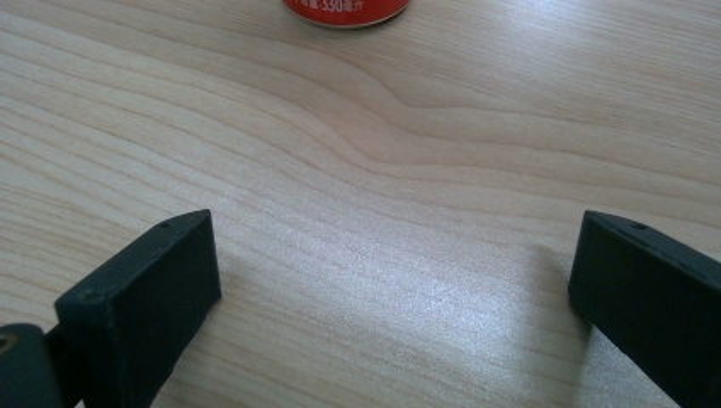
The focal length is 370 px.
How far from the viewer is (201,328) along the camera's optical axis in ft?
0.306

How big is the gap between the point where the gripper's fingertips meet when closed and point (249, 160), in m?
0.048

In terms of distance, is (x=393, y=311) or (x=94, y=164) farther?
(x=94, y=164)

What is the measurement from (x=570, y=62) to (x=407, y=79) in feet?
0.201

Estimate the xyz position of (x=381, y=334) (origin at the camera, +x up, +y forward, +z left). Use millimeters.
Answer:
(-33, 93, -5)

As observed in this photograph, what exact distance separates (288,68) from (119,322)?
0.336 feet

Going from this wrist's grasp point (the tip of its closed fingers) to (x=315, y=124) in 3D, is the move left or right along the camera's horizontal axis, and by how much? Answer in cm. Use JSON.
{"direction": "left", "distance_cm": 2.3}

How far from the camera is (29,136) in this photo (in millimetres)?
120

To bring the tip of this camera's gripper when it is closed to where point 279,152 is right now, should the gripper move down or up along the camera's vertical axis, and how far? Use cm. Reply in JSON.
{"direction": "up", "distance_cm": 2.3}

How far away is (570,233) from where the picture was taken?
4.12 inches

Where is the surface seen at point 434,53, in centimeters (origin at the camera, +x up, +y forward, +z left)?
(5.6, 13.7, -2.8)

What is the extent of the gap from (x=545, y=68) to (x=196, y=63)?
0.127m

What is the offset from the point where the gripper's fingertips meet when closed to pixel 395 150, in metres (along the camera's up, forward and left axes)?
(0.023, 0.005, -0.002)

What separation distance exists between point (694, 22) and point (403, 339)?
0.168 metres

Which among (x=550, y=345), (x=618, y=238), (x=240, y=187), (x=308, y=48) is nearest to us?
(x=618, y=238)

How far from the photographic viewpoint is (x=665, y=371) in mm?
63

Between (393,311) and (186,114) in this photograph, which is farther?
(186,114)

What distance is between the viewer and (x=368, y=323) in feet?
0.307

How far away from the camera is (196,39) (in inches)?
5.55

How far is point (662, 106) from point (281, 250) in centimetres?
13.6

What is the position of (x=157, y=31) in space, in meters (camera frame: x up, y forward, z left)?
(0.067, 0.143, 0.079)

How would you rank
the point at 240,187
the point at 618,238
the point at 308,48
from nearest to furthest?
1. the point at 618,238
2. the point at 240,187
3. the point at 308,48

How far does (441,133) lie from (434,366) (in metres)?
0.070

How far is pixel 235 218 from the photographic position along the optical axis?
0.351 ft

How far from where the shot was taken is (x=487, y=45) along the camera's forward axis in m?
0.139

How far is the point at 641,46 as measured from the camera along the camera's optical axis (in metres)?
0.139

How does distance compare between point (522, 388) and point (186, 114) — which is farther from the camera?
point (186, 114)
